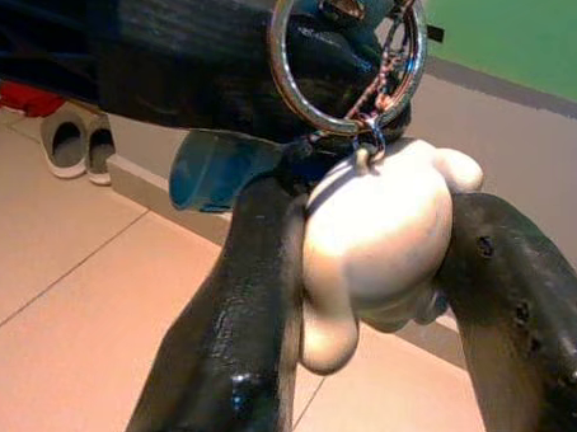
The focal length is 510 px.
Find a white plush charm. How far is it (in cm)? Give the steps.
Location: (380, 216)
Edges: (337, 368), (412, 140)
Size in pixels = sqrt((412 - 337)**2 + (368 - 140)**2) = 240 px
Actual size ~ 4.2 cm
Depth = focal length * actual size / size in pixels = 510 * 4.2 / 240 = 8.9 cm
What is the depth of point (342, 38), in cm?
9.0
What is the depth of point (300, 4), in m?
0.087
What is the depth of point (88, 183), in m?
1.140
